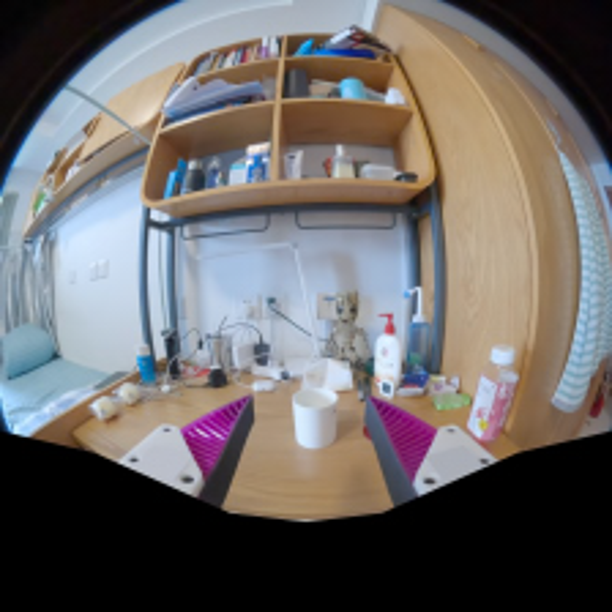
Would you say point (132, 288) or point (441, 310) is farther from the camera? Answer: point (132, 288)
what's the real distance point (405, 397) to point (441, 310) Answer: 9.8 inches
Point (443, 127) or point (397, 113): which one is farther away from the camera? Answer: point (397, 113)
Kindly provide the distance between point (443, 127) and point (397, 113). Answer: 6.3 inches
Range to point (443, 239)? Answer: 21.8 inches
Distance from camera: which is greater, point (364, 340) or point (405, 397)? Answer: point (364, 340)
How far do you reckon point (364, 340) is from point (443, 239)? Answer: 14.3 inches
